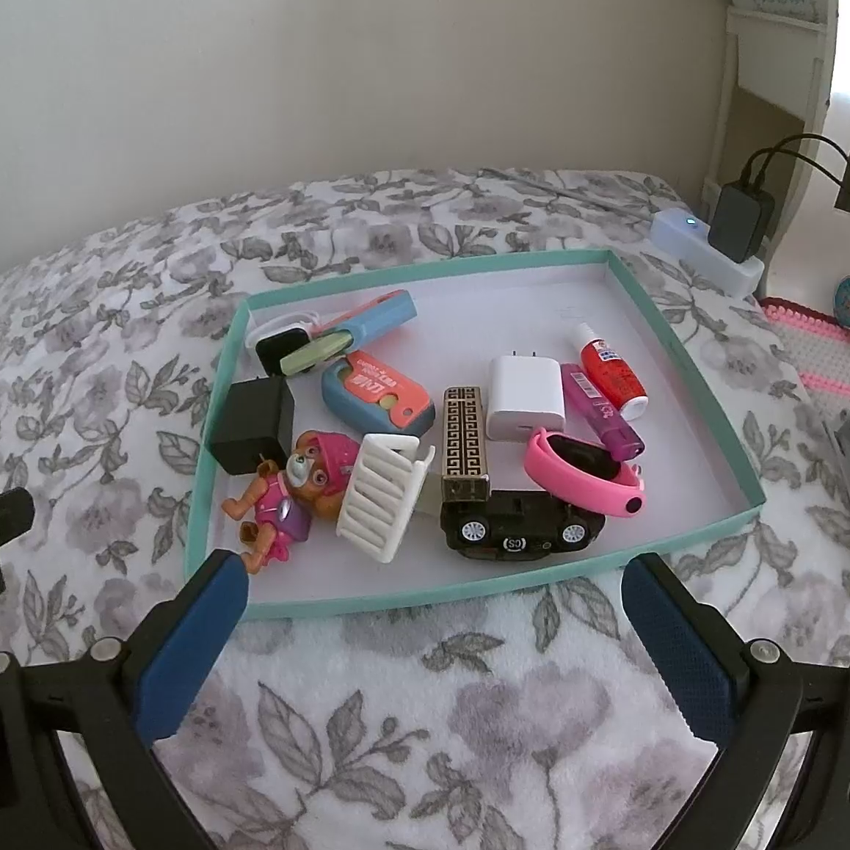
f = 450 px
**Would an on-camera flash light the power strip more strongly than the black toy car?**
no

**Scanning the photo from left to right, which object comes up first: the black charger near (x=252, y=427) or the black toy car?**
the black charger

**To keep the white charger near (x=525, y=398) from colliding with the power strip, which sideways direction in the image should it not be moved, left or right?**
right

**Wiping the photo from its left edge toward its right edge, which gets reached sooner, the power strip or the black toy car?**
the black toy car

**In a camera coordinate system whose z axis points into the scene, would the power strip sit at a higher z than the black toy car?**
yes

